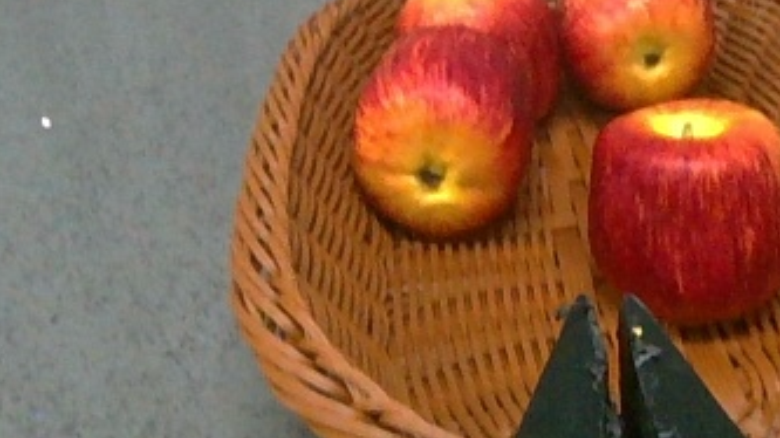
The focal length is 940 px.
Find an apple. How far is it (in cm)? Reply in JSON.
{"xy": [687, 183], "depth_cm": 26.9}
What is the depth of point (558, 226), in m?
0.353
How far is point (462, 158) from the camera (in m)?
0.315
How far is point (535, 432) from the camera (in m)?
0.076
